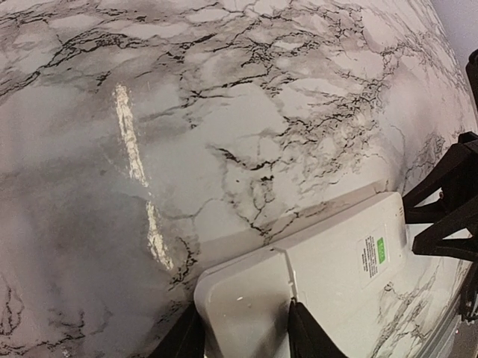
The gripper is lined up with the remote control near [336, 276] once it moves 42 mm to the right and 3 mm up.
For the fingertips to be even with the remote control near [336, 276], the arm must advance 18 mm.
